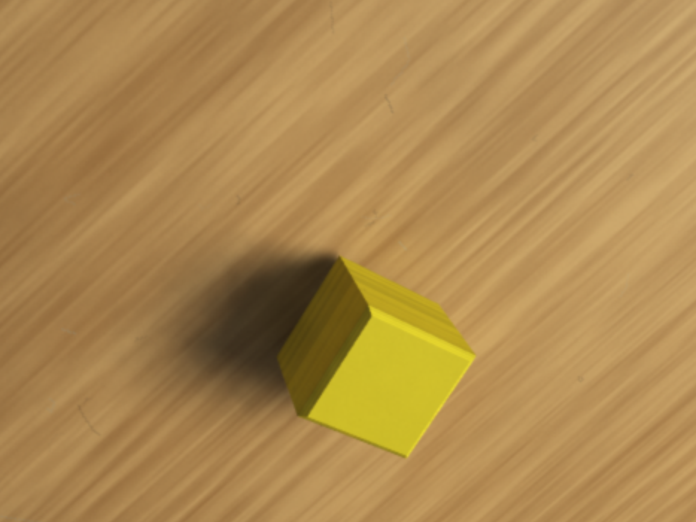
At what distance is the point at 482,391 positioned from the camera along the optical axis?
10.15 inches

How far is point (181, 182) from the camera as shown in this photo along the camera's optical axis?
0.215 m

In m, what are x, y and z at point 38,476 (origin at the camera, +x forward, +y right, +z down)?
(0.236, -0.076, 0.053)

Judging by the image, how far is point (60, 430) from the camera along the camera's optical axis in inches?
9.15

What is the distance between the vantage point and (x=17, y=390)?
8.88 inches

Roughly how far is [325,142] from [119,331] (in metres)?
0.065

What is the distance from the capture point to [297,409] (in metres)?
0.214

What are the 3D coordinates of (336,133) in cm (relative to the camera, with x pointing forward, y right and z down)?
(21.9, -0.3, -2.9)

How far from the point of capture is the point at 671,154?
242mm

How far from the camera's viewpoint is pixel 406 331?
0.208 m

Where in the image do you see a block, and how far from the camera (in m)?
[373, 358], 0.209 m

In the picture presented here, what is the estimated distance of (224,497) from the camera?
25.1cm

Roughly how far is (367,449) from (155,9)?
0.125 m
